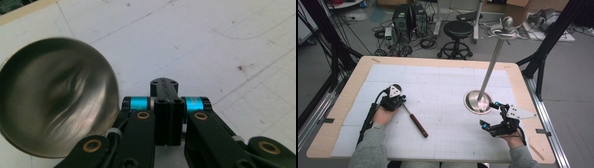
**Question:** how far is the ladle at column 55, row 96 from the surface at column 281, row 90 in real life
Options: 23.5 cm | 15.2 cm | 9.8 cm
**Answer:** 15.2 cm

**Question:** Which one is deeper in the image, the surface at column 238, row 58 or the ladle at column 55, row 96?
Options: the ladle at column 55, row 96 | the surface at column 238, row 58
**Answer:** the surface at column 238, row 58

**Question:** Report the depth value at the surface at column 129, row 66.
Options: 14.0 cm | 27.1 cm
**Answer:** 14.0 cm

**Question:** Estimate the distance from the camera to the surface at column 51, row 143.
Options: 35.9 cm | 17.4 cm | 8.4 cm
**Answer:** 8.4 cm

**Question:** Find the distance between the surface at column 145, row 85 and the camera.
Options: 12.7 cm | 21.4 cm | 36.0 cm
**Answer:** 12.7 cm

